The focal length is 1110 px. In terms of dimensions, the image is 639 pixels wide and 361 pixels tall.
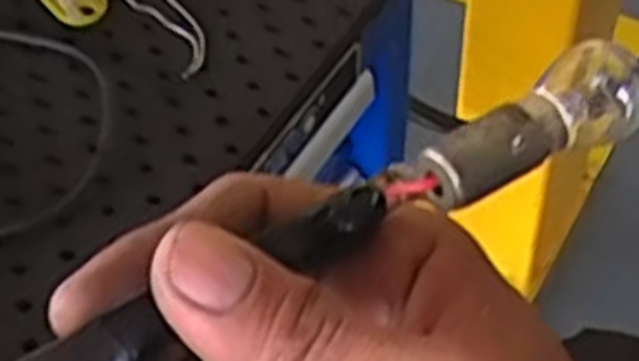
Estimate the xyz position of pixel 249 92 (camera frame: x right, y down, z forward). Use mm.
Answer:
(-27, -35, 441)

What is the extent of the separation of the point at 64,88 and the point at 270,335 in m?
0.255

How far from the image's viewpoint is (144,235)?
0.228 m

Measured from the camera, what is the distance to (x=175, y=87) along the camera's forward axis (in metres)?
0.444

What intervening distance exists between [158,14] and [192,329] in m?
0.273

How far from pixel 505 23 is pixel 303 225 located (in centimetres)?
108.2

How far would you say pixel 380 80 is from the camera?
1.760ft

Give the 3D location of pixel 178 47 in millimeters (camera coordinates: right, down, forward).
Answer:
(-57, -54, 459)

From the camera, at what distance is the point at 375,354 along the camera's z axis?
21.8cm

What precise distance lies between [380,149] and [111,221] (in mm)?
204

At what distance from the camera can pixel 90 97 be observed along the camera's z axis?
0.440 m

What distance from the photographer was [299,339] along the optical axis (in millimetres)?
217

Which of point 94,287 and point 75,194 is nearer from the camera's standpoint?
point 94,287

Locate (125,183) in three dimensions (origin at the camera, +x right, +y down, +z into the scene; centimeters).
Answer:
(-7.0, 0.1, 41.2)

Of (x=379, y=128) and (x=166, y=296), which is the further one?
(x=379, y=128)

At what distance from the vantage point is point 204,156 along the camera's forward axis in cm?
42.1

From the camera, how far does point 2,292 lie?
1.238 ft

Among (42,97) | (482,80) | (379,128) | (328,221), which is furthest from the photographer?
(482,80)

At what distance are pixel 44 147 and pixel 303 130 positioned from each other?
0.335ft

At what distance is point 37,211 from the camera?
404mm

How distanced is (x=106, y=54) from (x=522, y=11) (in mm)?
873

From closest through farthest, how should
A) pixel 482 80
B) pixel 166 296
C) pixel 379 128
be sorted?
pixel 166 296 < pixel 379 128 < pixel 482 80

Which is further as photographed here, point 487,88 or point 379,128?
point 487,88
